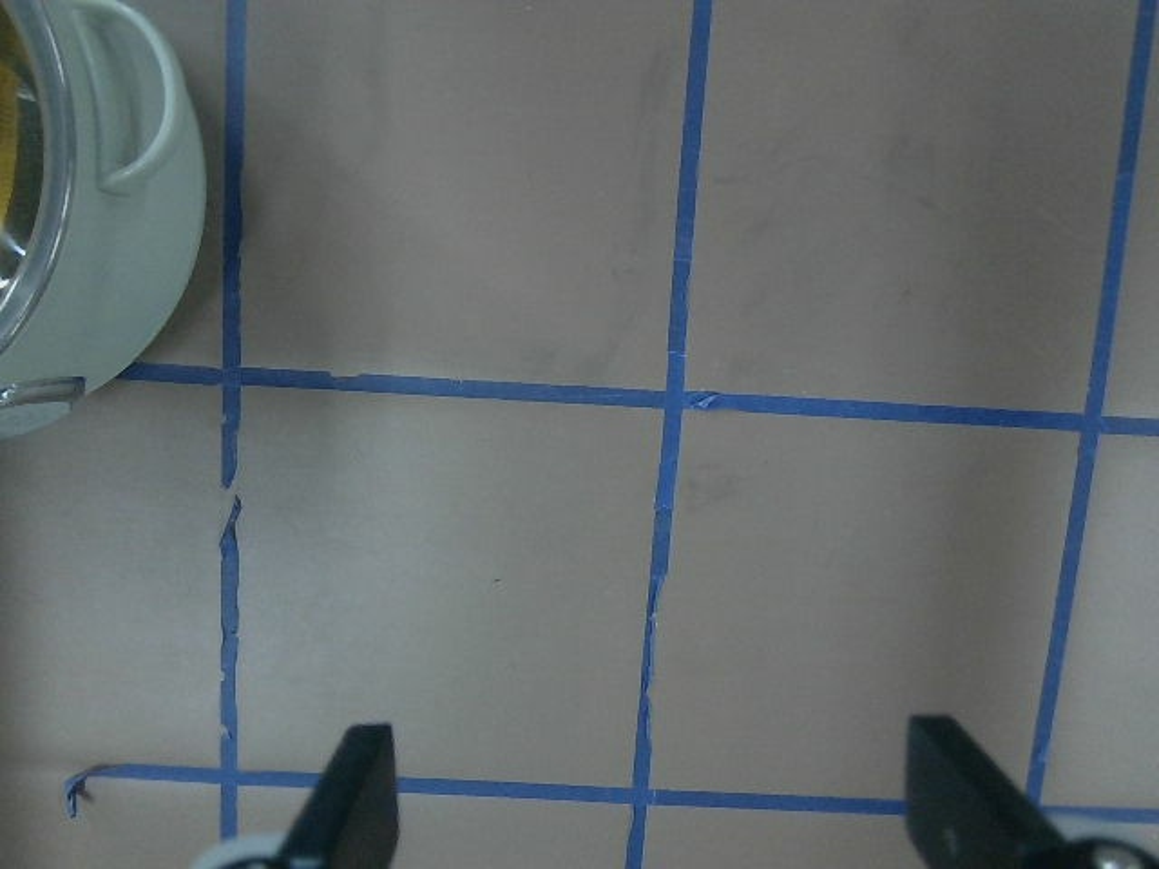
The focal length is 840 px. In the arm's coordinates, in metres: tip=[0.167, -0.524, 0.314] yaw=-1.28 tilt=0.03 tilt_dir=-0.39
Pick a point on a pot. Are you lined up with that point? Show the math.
Pot: at (102, 162)
Spot straight below the gripper: (598, 497)
Error right in the image ≈ -0.193 m
Error up in the image ≈ 0.156 m
Image right, in the arm's axes = (cos(yaw), sin(yaw)) = (cos(-1.28), sin(-1.28)) = (0.287, -0.958)
Image up, in the arm's axes = (-sin(yaw), cos(yaw)) = (0.958, 0.287)
Move = error right × image right + error up × image up = -0.193 × (0.287, -0.958) + 0.156 × (0.958, 0.287) = (0.094, 0.230) m
New position = tip + move = (0.167, -0.524) + (0.094, 0.230) = (0.261, -0.294) m
Length of the move = √(0.094² + 0.230²) = 0.248 m
Lined up (within 0.02 m)? 0.248 ≥ 0.02, so no
